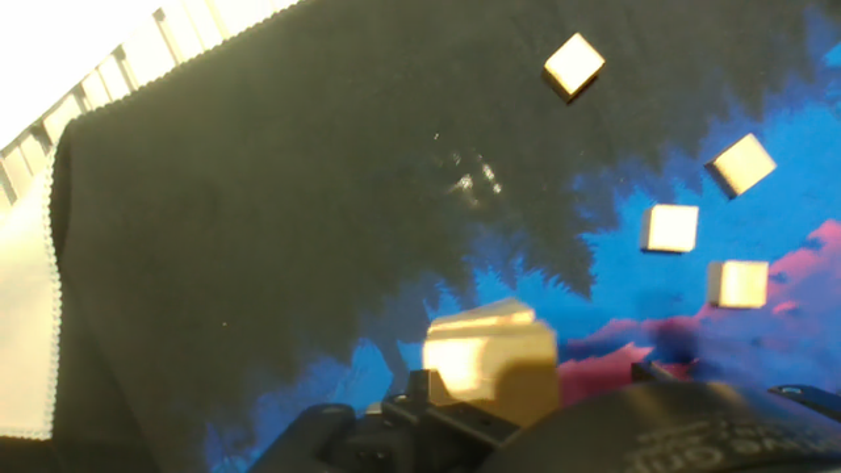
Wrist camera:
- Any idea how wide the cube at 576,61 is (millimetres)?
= 34
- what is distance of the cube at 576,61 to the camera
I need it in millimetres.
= 434
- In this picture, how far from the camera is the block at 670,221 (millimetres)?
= 425
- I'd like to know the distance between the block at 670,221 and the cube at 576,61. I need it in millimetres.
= 134
